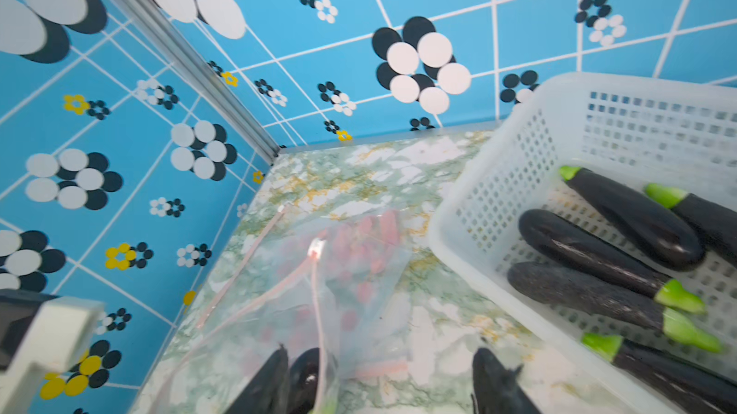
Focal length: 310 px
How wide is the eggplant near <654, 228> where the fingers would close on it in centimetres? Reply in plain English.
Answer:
Maybe 4.0cm.
